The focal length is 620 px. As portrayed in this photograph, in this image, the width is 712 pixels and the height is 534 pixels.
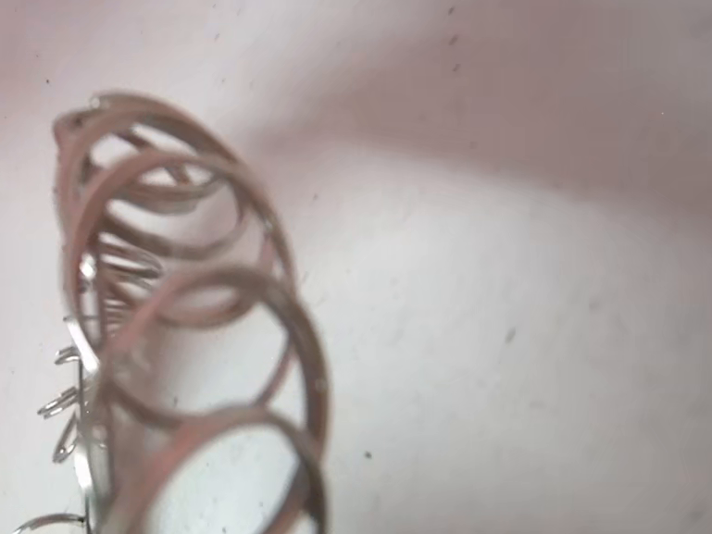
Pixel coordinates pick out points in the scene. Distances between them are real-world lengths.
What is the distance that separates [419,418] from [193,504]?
5.9cm

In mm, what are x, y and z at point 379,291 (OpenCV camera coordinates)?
(3, 4, 114)

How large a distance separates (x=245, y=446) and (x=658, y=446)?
0.230 ft

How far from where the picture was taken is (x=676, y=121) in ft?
0.31

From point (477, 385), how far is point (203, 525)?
0.07 m

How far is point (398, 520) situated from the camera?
105 mm

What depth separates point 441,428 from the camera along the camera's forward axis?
10.3 cm

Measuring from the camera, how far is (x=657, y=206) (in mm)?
93

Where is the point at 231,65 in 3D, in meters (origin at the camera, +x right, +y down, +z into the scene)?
(-0.030, -0.043, 0.150)

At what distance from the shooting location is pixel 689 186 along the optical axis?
3.59 inches

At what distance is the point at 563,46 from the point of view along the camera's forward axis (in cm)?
10.4

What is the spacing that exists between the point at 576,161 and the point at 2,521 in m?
0.19

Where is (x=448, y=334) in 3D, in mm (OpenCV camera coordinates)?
(13, 10, 105)

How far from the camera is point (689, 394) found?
0.284 feet

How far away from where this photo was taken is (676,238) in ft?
0.30

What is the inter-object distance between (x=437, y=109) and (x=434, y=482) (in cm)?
5.6

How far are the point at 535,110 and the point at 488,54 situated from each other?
0.042 ft

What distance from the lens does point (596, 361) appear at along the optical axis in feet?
0.30
